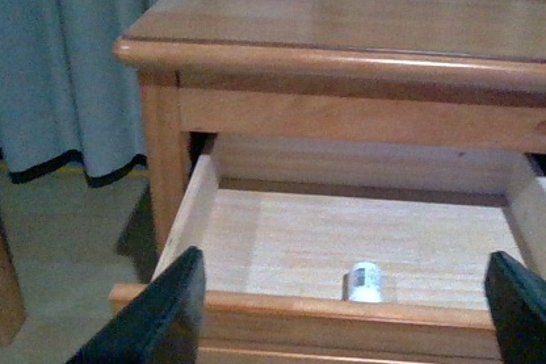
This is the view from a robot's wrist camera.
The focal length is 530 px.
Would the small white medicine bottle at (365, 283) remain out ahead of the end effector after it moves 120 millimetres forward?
Yes.
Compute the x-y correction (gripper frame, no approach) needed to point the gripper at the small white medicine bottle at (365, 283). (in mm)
49 millimetres right / 238 millimetres down.
